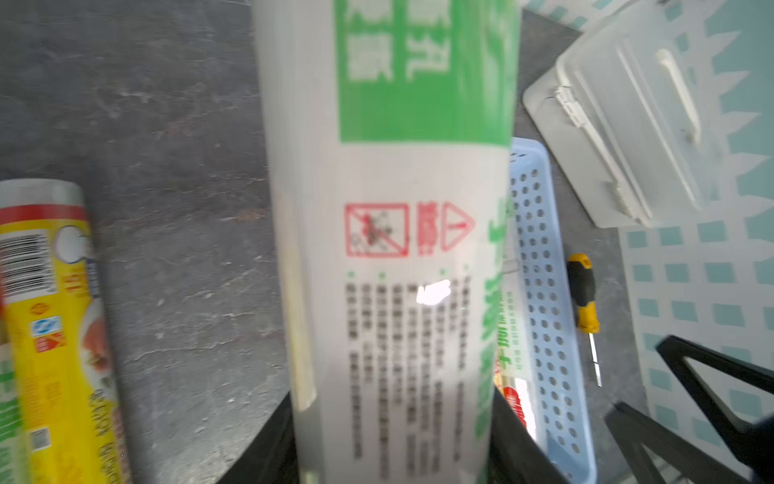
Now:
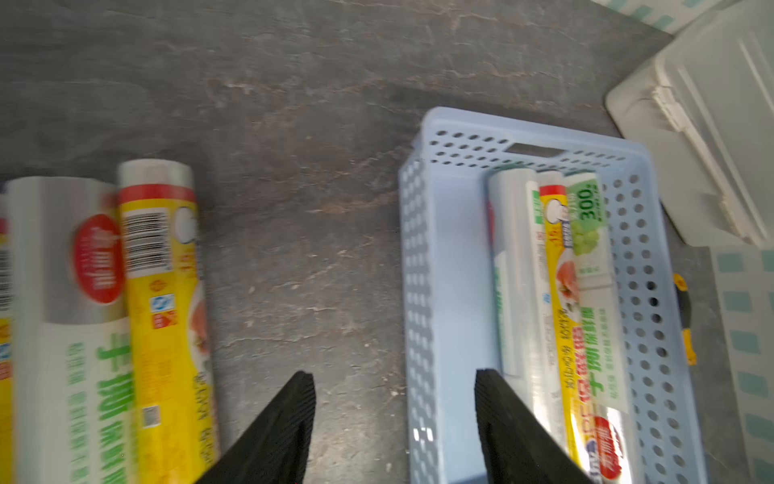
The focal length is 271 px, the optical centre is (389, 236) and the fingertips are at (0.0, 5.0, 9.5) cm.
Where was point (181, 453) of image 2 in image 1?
[77, 470]
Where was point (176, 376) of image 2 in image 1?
[67, 397]
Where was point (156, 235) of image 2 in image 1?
[35, 257]
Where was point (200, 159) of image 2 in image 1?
[93, 173]
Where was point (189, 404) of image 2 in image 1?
[85, 422]
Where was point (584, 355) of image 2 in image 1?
[496, 334]
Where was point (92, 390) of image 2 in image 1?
out of view
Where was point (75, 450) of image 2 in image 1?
out of view
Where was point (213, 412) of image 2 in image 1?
[116, 427]
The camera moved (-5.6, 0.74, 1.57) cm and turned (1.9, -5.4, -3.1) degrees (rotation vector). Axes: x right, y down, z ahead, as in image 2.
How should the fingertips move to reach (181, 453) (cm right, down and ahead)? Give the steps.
Match in image 1: (77, 470)
Lens distortion: small
With the camera's turn undone = (77, 470) rotated by (-1.9, 5.4, 3.1) degrees = (113, 446)
Disparity in x = 113 - 181 = -68 px
Pixels from centre = 113 - 389 = -276 px
Depth = (focal length × move right - pixels from centre × move ahead) / disparity = (271 × (-5.6) - (-276) × 1.57) / (-68) = (-1517.6 - (-433.32)) / (-68) = -1084.28 / (-68) = 15.9 cm
Right of the camera ≈ -12.2 cm
Down from the camera ≈ 12.0 cm
From the fingertips = (right, down, depth) - fingertips = (-12.2, 12.0, 15.9) - (0.0, 5.0, 9.5) = (-12.2, 7.0, 6.4) cm
Would the fingertips close on that exact spot? no
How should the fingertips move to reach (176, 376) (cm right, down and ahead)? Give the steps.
Match in image 1: (67, 397)
Lens distortion: small
With the camera's turn undone = (67, 397) rotated by (-1.9, 5.4, 3.1) degrees = (110, 377)
Disparity in x = 110 - 176 = -66 px
Pixels from centre = 110 - 389 = -279 px
Depth = (focal length × move right - pixels from centre × move ahead) / disparity = (271 × (-5.6) - (-279) × 1.57) / (-66) = (-1517.6 - (-438.03)) / (-66) = -1079.57 / (-66) = 16.4 cm
Right of the camera ≈ -12.9 cm
Down from the camera ≈ 8.0 cm
From the fingertips = (right, down, depth) - fingertips = (-12.9, 8.0, 16.4) - (0.0, 5.0, 9.5) = (-12.9, 3.0, 6.9) cm
Would the fingertips close on that exact spot? no
